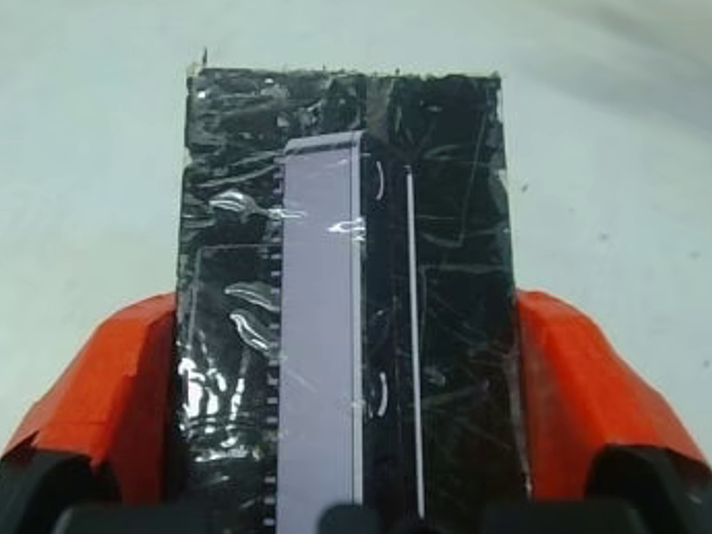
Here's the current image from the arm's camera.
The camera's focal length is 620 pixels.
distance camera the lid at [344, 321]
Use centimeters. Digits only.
10.8
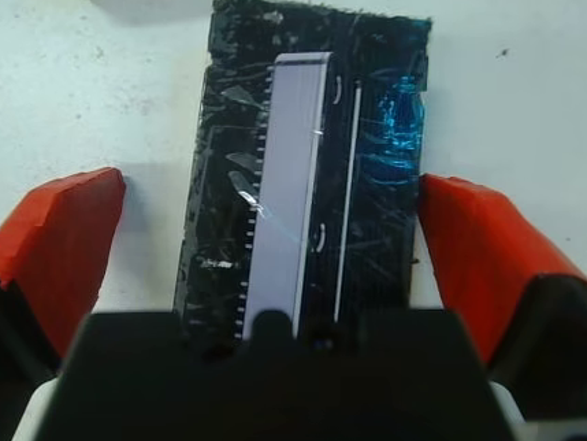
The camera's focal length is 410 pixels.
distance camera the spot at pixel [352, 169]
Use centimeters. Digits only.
9.8
